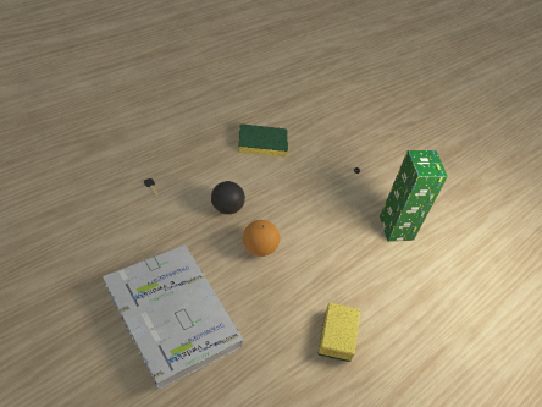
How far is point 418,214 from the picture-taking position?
1023mm

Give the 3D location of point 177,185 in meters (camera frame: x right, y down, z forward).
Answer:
(-0.188, -0.036, 1.124)

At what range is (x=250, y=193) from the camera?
1130 mm

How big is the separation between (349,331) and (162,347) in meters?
0.312

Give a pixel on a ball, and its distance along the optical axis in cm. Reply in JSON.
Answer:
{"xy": [227, 197], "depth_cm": 103.9}

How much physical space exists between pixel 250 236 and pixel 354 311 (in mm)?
236

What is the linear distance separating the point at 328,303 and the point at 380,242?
216mm

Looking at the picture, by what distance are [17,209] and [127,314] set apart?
0.322 meters

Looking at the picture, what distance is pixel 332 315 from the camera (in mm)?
919

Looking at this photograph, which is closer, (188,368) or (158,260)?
(188,368)

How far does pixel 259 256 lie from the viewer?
1.004m

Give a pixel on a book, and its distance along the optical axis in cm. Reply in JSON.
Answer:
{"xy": [172, 315], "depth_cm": 89.7}

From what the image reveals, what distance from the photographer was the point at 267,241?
0.984 metres

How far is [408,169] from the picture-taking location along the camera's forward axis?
3.193 ft

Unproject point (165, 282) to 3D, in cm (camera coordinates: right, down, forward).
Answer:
(-18.0, 13.9, 93.7)

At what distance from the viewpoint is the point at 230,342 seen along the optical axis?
0.874 meters

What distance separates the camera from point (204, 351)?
0.860 m

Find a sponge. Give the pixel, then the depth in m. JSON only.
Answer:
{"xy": [339, 333], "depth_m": 0.898}
